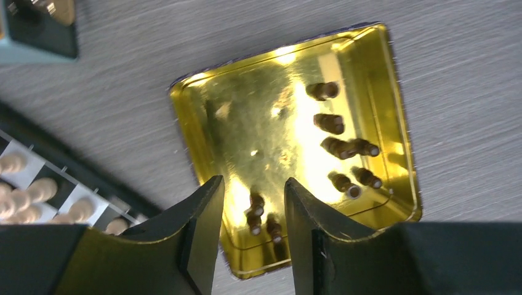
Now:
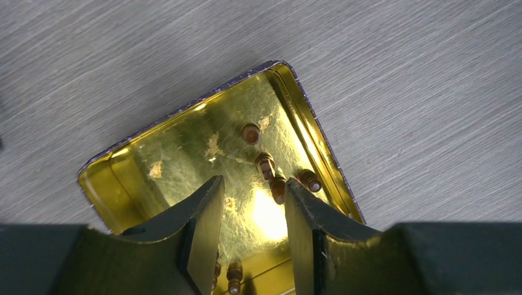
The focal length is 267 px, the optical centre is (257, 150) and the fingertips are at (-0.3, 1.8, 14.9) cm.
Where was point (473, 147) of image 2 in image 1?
[508, 150]
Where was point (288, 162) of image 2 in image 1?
[347, 128]
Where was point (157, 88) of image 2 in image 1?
[241, 33]
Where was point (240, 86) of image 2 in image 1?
[321, 47]
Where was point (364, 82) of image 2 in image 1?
[427, 69]
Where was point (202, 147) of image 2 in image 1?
[272, 97]
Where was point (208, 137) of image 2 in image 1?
[281, 88]
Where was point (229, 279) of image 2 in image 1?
[270, 231]
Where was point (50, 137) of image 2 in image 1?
[126, 58]
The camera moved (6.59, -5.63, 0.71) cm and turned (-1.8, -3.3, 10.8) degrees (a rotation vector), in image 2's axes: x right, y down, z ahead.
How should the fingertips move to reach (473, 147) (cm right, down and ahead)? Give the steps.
Match in image 1: (508, 150)
Lens distortion: small
Without the rotation = (508, 150) rotated by (1.8, 3.3, -10.8) degrees = (534, 90)
Disparity in x = 534 - 473 = 61 px
Pixels from centre = 534 - 257 = 277 px
Depth = (focal length * move right - pixels from centre * move ahead) / disparity = (267 * 6.59 - 277 * 0.71) / 61 = (1759.53 - 196.67) / 61 = 1562.86 / 61 = 25.6 cm
Right of the camera ~ 20.9 cm
Down from the camera ~ -0.3 cm
From the fingertips = (right, down, depth) - fingertips = (20.9, -0.3, 25.6) - (-0.3, 1.8, 14.9) = (21.2, -2.1, 10.7) cm
Would the fingertips close on that exact spot? no
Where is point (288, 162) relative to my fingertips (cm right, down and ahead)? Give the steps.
Match in image 1: (347, 128)
Lens distortion: small
Without the rotation = (347, 128) rotated by (1.8, 3.3, -10.8) degrees = (358, 101)
Disparity in x = 358 - 288 = 70 px
Pixels from centre = 358 - 257 = 101 px
Depth = (focal length * move right - pixels from centre * move ahead) / disparity = (267 * 6.59 - 101 * 0.71) / 70 = (1759.53 - 71.71) / 70 = 1687.82 / 70 = 24.1 cm
Right of the camera = (x - centre x) * depth / focal length = (288 - 257) * 24.1 / 267 = 2.8 cm
Down from the camera = (y - centre y) * depth / focal length = (162 - 150) * 24.1 / 267 = 1.1 cm
From the fingertips = (right, down, depth) - fingertips = (2.8, 1.1, 24.1) - (-0.3, 1.8, 14.9) = (3.1, -0.7, 9.2) cm
Would the fingertips close on that exact spot? no
